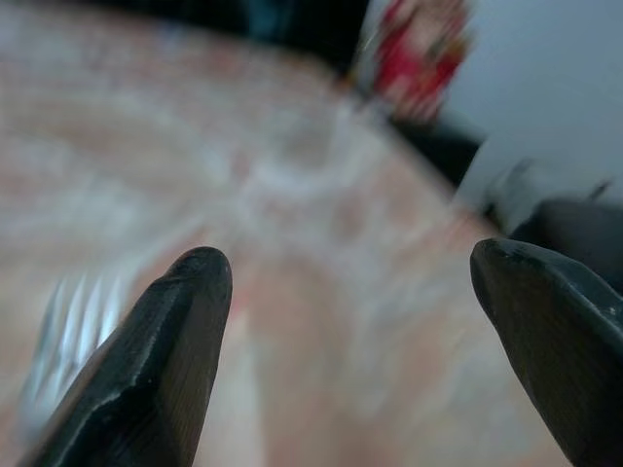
Taking depth into account, pixel (132, 344) and pixel (50, 318) are 0.12 metres apart.
The image puts pixel (132, 344) at a depth of 0.06 metres.
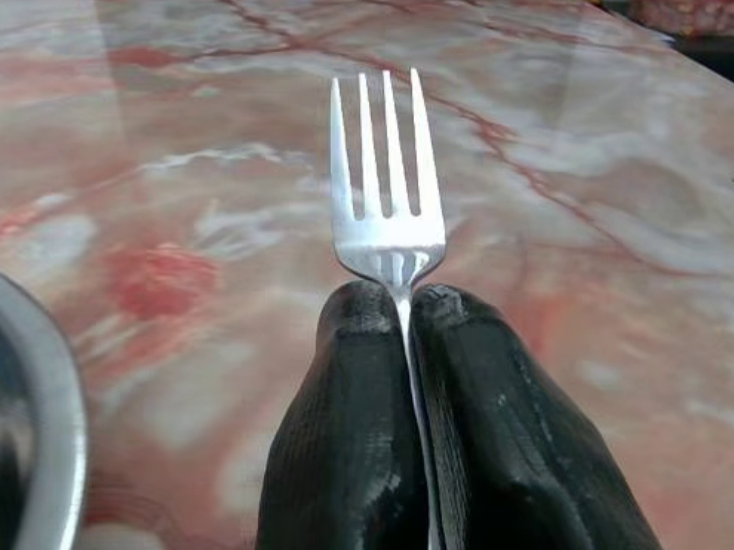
Taking depth into account, pixel (227, 532) and pixel (31, 261) are 0.14 metres apart.
The image puts pixel (156, 295) at a depth of 0.20 metres.
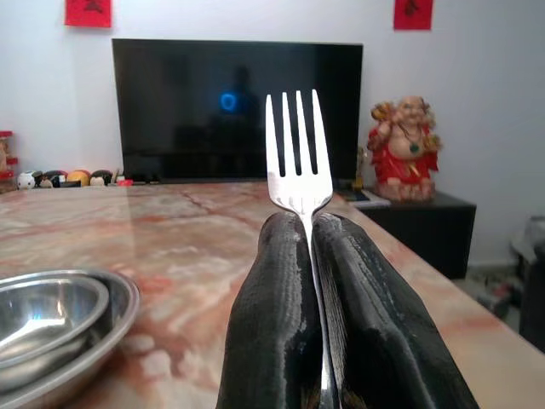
Taking depth into account, pixel (78, 354) and pixel (14, 388) are 0.04 metres apart.
The image puts pixel (219, 344) at a depth of 0.29 metres.
